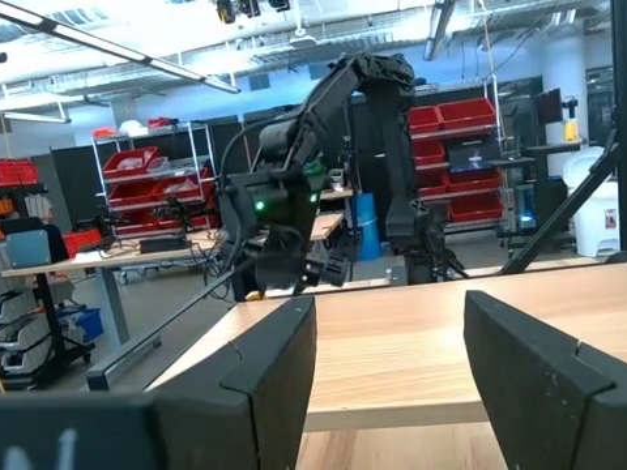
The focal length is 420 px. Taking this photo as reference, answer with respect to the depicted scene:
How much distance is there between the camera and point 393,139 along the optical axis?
69.6 cm

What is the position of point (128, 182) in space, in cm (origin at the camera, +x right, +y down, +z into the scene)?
(-194.6, -56.1, 469.6)

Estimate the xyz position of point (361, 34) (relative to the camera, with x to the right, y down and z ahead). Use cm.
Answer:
(51.6, -213.1, 446.9)

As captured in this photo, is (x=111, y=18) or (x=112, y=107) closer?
(x=111, y=18)

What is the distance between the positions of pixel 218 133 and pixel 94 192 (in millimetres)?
1554

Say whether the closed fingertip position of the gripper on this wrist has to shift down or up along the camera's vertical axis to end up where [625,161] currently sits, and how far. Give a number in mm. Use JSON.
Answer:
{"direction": "up", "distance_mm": 142}

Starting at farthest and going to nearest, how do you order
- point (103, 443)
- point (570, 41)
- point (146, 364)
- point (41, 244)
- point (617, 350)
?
point (570, 41) > point (146, 364) > point (41, 244) > point (617, 350) > point (103, 443)

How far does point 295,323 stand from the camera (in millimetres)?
86

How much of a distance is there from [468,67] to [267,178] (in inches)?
174.94

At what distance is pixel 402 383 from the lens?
22.9cm

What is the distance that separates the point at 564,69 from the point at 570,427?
4969mm

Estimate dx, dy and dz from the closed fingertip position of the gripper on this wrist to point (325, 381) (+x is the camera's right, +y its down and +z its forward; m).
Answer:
(-0.013, 0.065, 0.136)

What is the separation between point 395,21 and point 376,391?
484.2 cm

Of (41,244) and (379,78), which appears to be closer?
(379,78)

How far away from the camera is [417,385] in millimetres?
223

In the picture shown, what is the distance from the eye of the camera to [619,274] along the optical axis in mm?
321

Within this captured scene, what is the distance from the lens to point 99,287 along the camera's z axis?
2928mm

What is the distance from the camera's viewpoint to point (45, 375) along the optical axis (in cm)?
281.9

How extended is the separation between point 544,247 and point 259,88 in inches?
190.80

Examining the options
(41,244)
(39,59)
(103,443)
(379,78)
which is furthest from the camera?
(39,59)

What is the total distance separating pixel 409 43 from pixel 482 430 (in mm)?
4668

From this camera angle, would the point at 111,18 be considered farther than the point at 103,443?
Yes

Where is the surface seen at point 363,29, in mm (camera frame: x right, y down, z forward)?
(542, -2182, 4455)

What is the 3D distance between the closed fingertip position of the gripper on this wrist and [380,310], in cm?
23.7

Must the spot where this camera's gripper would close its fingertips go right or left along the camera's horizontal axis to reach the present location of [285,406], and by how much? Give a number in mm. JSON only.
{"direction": "left", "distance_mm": 26}

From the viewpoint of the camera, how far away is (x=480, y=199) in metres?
4.17

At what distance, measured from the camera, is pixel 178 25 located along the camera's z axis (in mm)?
4320
